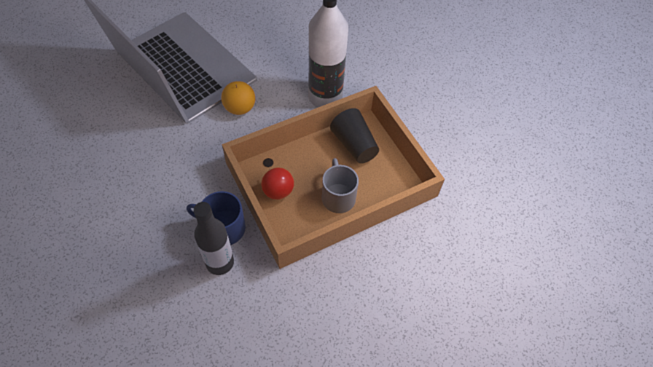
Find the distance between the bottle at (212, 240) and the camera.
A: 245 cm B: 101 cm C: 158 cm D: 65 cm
B
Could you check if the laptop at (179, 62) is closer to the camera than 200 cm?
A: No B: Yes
B
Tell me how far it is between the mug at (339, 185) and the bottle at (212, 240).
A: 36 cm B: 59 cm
A
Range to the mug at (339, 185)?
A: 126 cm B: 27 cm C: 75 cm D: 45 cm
A
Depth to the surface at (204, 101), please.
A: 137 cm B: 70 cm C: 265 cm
A
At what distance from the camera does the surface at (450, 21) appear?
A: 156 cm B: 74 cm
A
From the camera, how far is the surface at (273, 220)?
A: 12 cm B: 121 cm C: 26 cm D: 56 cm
B
